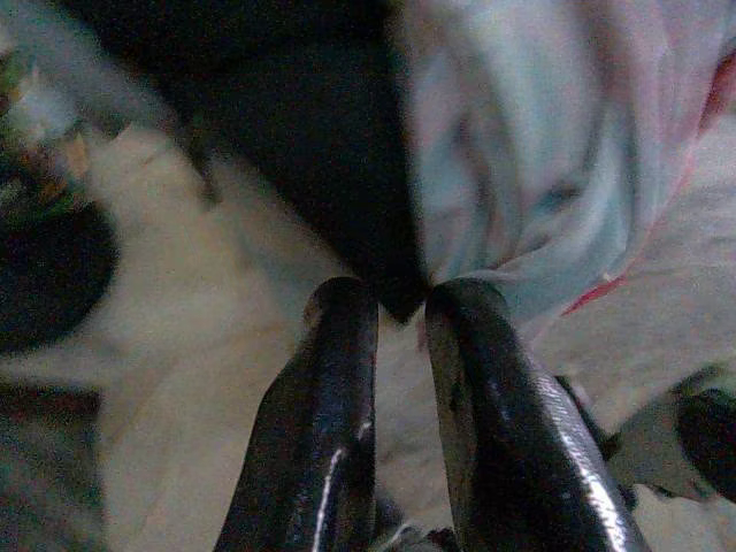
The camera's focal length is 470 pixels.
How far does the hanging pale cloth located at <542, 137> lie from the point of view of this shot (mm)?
96 mm
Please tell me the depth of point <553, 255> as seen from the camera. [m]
0.100 m
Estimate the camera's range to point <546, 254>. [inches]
3.9 in
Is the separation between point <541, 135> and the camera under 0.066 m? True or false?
false
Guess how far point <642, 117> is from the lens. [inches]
4.0 in
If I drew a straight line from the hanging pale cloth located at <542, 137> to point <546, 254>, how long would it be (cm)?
2.5 cm
